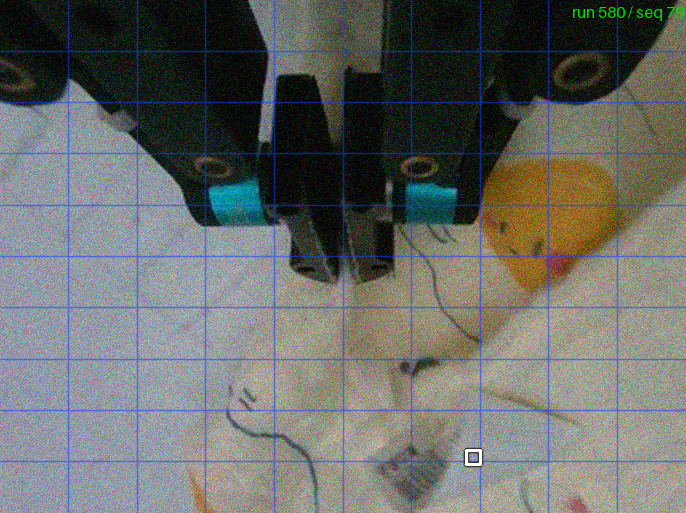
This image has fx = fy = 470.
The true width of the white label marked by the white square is 2.5 centimetres.
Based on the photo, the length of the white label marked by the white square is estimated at 5.3 centimetres.
